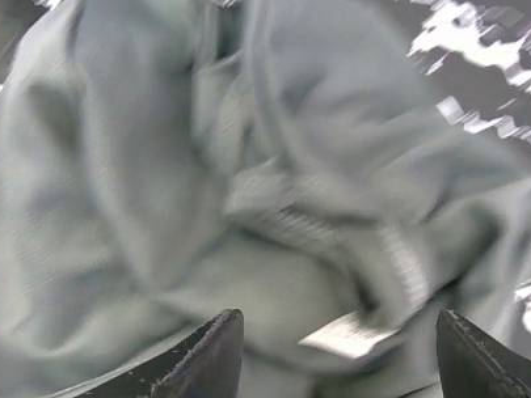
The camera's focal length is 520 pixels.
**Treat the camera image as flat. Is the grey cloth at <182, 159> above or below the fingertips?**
above

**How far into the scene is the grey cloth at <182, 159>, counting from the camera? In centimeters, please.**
18.3

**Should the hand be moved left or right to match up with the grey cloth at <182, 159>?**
left

